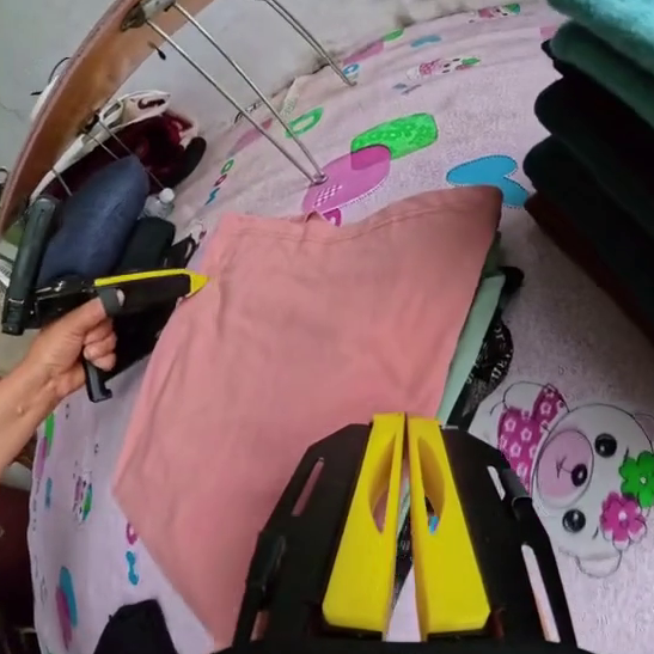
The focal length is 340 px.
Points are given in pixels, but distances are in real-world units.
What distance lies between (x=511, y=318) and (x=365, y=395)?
157 millimetres

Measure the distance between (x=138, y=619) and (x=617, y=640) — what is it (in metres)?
0.64

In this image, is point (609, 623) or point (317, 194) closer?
point (609, 623)

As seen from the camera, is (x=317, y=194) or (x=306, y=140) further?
(x=306, y=140)

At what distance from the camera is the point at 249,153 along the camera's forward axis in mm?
900

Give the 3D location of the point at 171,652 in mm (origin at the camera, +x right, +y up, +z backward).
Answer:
(-259, -426, -306)

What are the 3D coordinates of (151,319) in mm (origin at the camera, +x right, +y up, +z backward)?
(-330, 27, -607)

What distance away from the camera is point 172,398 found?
37.8cm

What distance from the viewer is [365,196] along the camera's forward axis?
49.1cm

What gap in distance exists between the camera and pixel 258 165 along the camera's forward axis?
0.80m

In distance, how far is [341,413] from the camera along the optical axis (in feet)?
0.83

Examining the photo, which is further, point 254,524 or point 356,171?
point 356,171

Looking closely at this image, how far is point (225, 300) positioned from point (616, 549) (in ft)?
1.53

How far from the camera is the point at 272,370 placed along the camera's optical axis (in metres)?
0.32

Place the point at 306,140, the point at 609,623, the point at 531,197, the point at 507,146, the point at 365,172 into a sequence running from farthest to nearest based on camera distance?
the point at 306,140
the point at 365,172
the point at 507,146
the point at 531,197
the point at 609,623

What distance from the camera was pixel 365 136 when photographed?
605mm

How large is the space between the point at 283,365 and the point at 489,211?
0.752ft

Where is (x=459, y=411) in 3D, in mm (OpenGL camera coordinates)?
(104, -64, -243)

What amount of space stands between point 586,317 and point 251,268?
373 mm

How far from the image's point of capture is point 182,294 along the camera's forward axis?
0.43 m

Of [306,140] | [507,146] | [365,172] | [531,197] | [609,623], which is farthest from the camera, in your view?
[306,140]

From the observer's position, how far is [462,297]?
24.6 cm

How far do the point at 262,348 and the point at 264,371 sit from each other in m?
0.03
